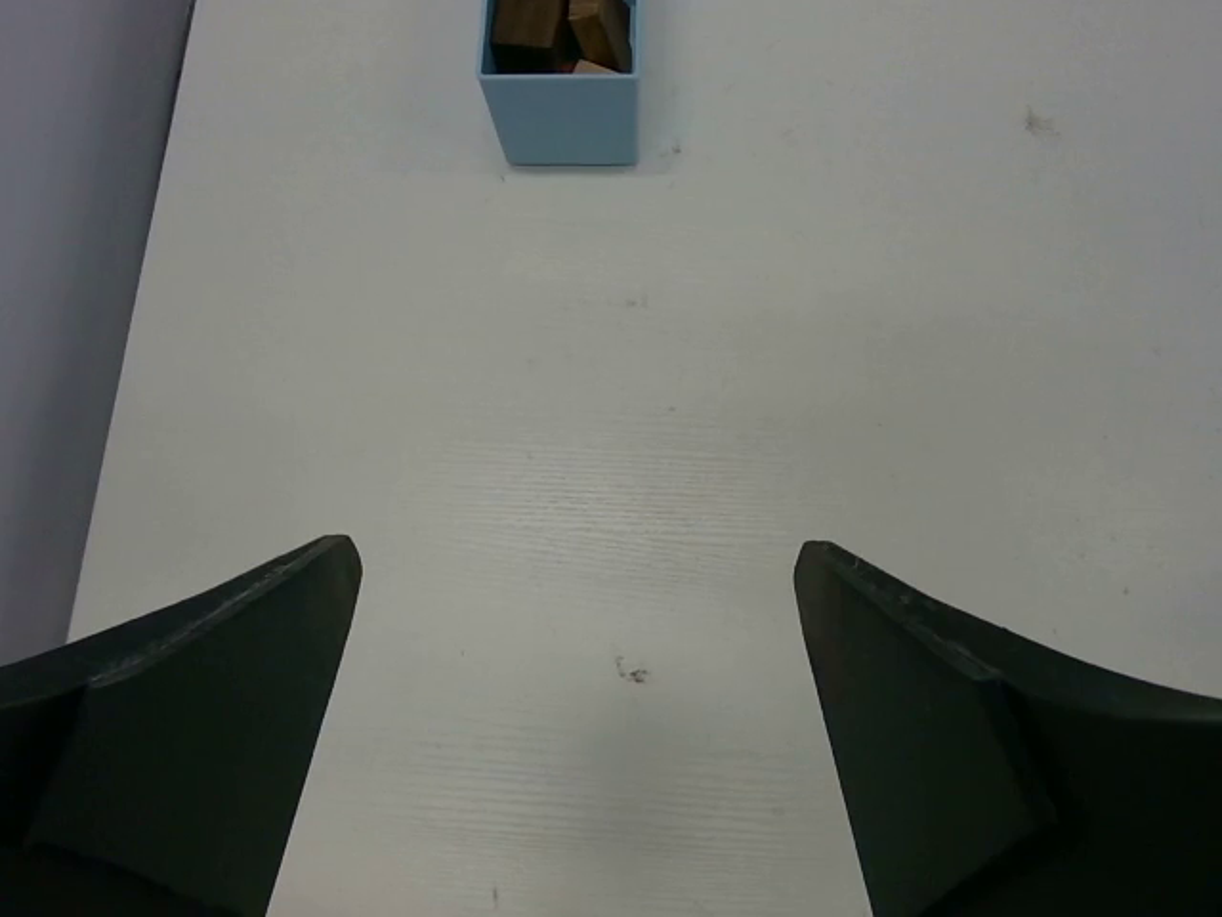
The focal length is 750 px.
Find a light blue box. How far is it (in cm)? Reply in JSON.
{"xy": [558, 119], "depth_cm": 36.5}
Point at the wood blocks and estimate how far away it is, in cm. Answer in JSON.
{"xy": [558, 29], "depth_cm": 34.4}
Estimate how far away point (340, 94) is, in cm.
41.8
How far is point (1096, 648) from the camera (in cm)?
34.0
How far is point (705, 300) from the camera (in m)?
0.382
